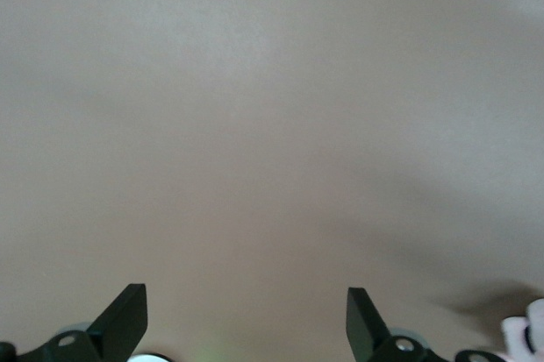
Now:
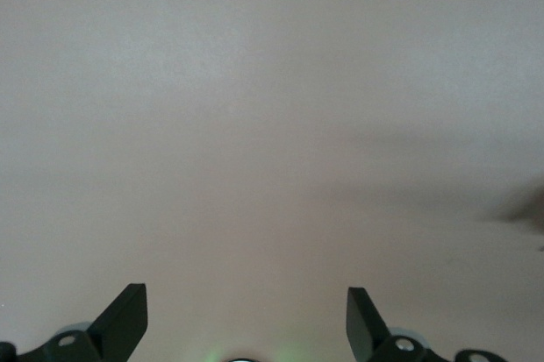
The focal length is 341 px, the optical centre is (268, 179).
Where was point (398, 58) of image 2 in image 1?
[410, 123]
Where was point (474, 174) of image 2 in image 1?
[441, 258]
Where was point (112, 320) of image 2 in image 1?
on the gripper
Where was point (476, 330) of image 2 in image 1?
out of view
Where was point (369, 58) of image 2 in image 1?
[383, 113]
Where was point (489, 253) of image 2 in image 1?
[429, 335]
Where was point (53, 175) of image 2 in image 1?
[34, 114]
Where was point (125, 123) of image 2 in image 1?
[124, 89]
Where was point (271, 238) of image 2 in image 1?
[228, 250]
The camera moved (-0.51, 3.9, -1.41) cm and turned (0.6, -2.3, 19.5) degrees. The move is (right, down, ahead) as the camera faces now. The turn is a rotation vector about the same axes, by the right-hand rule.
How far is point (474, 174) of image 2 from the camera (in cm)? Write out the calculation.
Same point in image 1: (441, 258)
Lens distortion: small
With the camera's turn undone = (441, 258) rotated by (-0.6, 2.3, -19.5) degrees = (476, 197)
Disparity in y = 197 − 174 = 23 px
Pixels from centre = 197 − 179 = 18 px
Depth = (focal length × move down − pixels from centre × move ahead) / disparity = (341 × 3.9 − 18 × (-1.41)) / 23 = (1329.9 − (-25.38)) / 23 = 1355.28 / 23 = 58.9 cm
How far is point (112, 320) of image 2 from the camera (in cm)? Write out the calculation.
Same point in image 1: it moves with the camera, so can't triangulate
Estimated depth ≈ 11.9 cm
